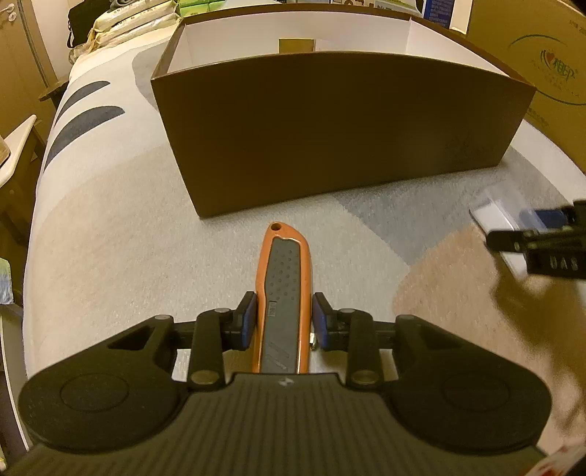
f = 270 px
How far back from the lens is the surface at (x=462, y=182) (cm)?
23.1 centimetres
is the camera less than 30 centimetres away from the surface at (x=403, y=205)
yes
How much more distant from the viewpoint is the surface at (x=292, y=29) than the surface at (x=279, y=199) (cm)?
8.2 centimetres
